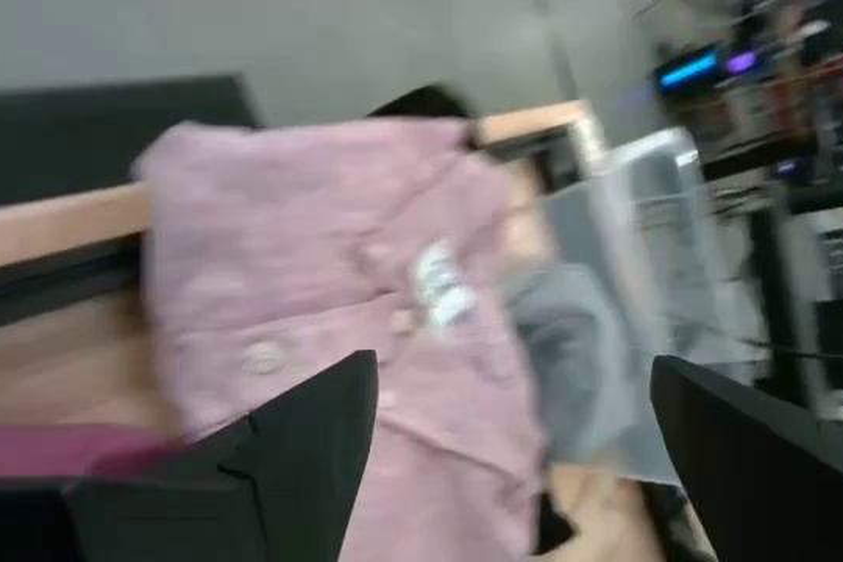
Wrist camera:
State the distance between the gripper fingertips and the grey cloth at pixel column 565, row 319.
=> 0.259 meters
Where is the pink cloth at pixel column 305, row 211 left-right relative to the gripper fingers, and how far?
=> Left: 0.085 meters
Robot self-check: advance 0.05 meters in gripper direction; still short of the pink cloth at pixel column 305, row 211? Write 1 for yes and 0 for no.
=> 1
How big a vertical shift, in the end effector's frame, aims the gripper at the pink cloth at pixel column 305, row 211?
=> Up: 0.010 meters
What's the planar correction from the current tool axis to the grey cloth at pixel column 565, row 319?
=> Right: 0.056 meters, down: 0.091 meters
